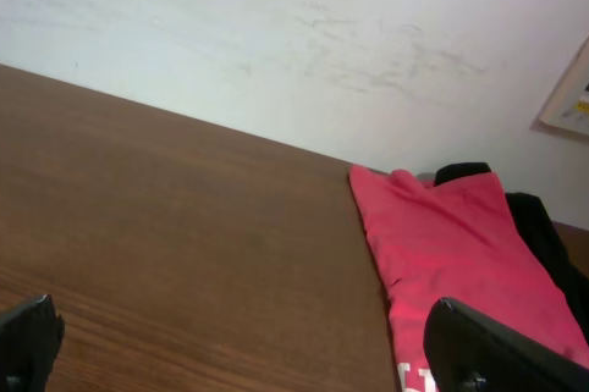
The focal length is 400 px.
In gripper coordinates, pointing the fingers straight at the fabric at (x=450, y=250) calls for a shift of 23.0 cm right and 19.2 cm down.
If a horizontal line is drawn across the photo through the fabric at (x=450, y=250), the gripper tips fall below it.
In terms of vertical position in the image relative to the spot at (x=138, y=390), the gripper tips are further up.
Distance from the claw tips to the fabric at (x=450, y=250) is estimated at 41.9 cm.
